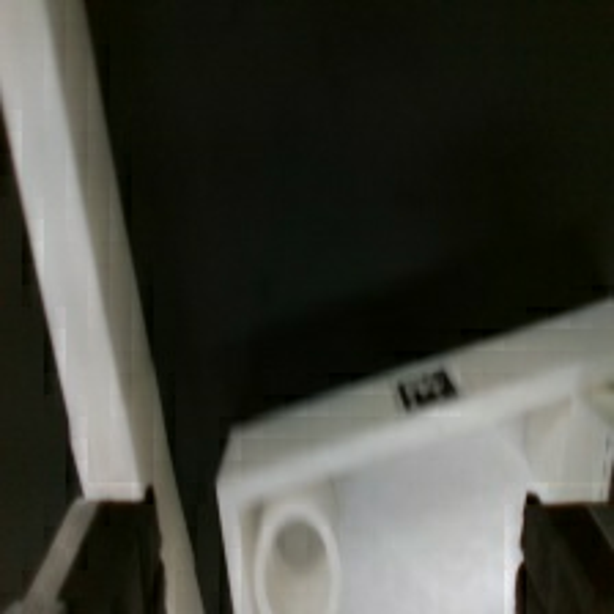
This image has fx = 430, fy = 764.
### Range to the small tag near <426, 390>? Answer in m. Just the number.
0.175

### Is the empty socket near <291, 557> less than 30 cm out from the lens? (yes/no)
yes

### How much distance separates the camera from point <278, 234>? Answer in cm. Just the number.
18.0

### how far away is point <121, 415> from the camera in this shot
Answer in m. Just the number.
0.159

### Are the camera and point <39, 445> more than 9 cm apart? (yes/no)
yes

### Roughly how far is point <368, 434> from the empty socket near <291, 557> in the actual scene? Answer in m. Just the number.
0.048

